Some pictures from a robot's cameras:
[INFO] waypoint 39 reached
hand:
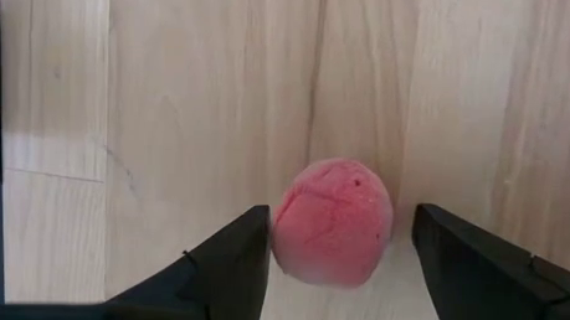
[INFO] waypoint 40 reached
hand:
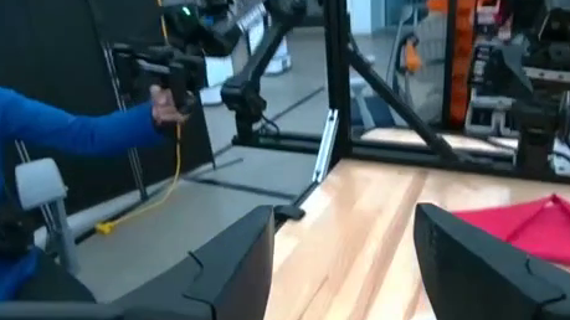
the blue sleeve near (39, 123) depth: 32.5 inches
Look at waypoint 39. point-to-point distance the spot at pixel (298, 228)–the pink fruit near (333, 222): 0.3 inches
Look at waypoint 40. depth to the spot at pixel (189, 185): 104.7 inches
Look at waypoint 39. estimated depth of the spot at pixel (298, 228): 3.8 inches
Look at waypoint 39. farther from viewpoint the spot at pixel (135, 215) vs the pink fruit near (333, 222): the spot at pixel (135, 215)
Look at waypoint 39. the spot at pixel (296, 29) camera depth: 4.3 inches
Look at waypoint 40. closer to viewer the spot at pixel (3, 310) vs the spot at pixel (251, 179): the spot at pixel (3, 310)
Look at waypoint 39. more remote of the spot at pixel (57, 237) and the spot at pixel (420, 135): the spot at pixel (57, 237)
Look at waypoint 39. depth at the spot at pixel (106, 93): 5.0 inches
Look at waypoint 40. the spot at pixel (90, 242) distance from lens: 83.9 inches
